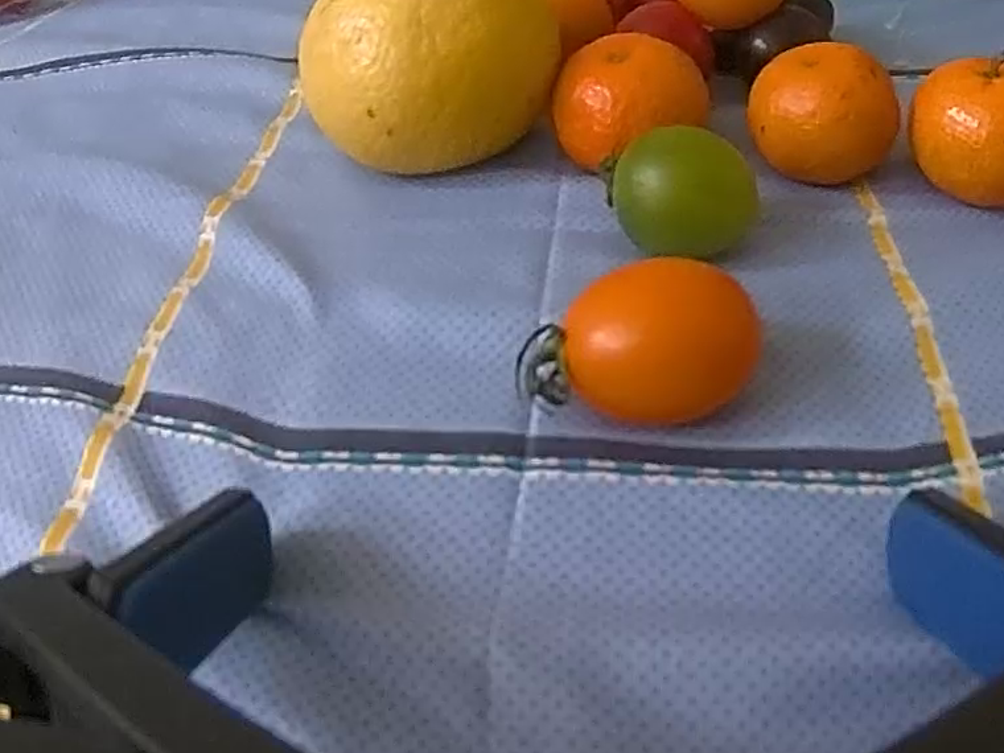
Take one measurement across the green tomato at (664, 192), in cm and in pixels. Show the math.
Actual span ~ 3.2 cm
Edge pixels: (608, 192), (757, 192)
Apparent span = 757 - 608 = 149 px
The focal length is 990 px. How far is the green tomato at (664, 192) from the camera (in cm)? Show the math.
Distance = focal length * actual span / apparent span = 990 * 3.2 / 149 = 21.3 cm
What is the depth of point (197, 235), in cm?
22.3
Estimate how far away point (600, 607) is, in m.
0.142
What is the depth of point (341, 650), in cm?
13.5
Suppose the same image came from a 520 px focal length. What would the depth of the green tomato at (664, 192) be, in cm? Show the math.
Distance = focal length * actual span / apparent span = 520 * 3.2 / 149 = 11.2 cm
